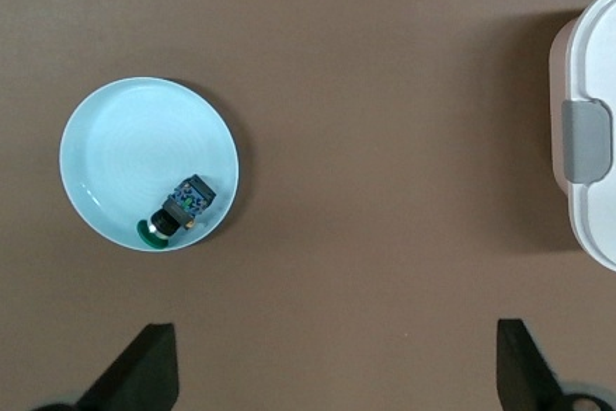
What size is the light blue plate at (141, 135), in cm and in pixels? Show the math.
Physical size ≈ 18.4 cm
Edges: (84, 100), (212, 228)
Size in pixels = sqrt((212 - 84)^2 + (228 - 100)^2) = 181 px
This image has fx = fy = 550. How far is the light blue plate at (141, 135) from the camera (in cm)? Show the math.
Distance = focal length * physical size / size in pixels = 550 * 18.4 / 181 = 55.9 cm
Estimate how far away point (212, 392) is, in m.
0.618
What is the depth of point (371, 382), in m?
0.616
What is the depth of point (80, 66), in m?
0.559
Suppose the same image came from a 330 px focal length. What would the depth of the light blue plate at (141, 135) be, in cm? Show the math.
Distance = focal length * physical size / size in pixels = 330 * 18.4 / 181 = 33.5 cm
